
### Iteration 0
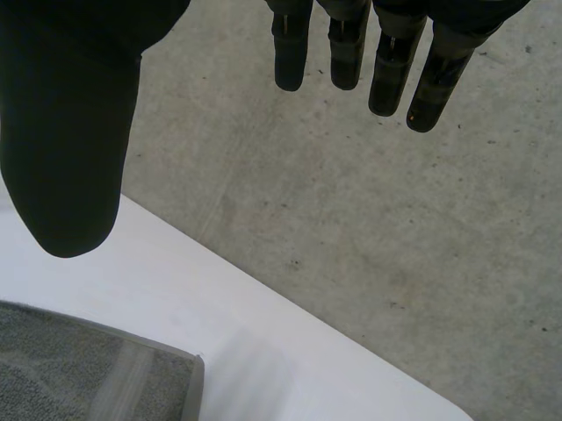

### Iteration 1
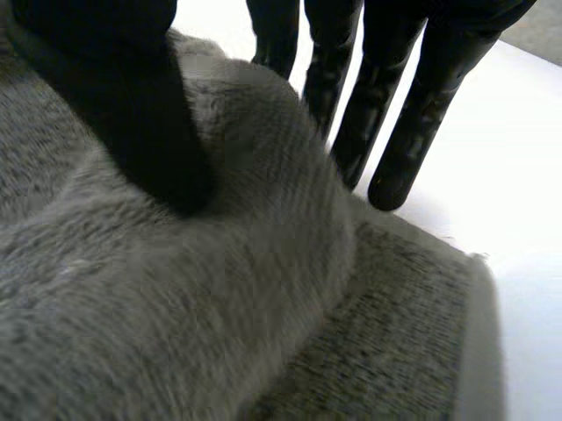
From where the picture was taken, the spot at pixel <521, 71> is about 46.2 centimeters away.
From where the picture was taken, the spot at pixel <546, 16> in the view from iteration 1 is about 49.1 centimeters away.
